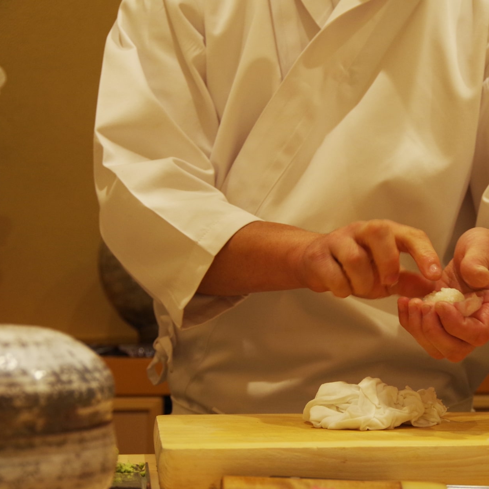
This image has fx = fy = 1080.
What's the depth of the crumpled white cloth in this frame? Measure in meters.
around 1.27 m
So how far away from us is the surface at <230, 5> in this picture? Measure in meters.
around 1.46 m
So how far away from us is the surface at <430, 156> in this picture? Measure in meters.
around 1.47 m
